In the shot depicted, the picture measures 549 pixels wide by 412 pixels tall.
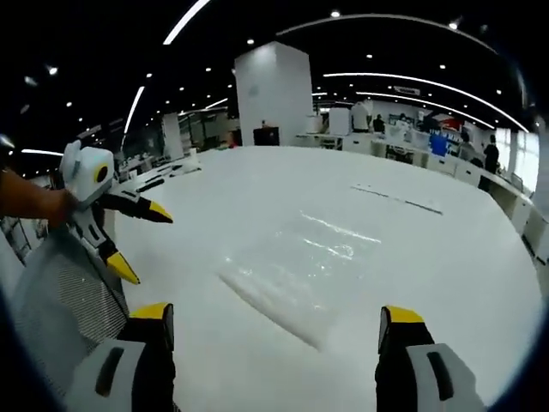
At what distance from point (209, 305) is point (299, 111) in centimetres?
299.8

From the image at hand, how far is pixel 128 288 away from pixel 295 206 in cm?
37.4

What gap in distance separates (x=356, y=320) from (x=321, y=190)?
1.227 ft

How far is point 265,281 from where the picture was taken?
0.226 meters

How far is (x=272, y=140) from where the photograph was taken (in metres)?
2.423

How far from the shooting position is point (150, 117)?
3.721 meters

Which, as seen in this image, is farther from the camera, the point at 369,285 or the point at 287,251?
the point at 287,251

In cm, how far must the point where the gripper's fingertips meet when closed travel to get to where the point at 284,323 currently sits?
7.2

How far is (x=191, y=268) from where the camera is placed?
9.98 inches

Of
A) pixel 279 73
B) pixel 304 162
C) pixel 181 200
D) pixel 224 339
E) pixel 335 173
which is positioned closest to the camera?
pixel 224 339

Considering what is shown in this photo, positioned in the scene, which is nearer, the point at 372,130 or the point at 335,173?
the point at 335,173

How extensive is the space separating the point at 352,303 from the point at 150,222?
1.572ft

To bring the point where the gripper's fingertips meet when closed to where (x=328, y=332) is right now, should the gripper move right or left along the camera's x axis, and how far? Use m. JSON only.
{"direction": "right", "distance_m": 0.044}

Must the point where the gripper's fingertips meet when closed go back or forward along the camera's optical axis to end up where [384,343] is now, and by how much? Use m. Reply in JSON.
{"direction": "back", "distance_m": 0.064}

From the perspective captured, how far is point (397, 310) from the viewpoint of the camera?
0.080 m

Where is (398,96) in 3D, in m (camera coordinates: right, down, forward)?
(3.684, -3.673, 3.514)

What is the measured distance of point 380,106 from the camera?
399.3 cm

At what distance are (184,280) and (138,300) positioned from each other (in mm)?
85

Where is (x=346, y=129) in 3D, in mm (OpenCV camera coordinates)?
(923, -1173, 2016)

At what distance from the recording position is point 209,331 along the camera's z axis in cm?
16.3

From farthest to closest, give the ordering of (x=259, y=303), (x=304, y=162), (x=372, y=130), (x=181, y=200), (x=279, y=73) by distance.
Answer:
(x=372, y=130), (x=279, y=73), (x=304, y=162), (x=181, y=200), (x=259, y=303)

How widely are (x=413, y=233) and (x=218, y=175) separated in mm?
697

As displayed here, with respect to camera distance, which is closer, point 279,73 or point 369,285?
point 369,285

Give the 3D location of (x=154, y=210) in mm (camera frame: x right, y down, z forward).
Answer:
(-176, -13, 224)

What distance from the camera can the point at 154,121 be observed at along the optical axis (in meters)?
3.862

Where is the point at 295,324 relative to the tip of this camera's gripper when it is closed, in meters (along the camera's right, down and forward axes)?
(0.011, 0.056, 0.042)

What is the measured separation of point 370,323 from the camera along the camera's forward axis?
0.155 meters
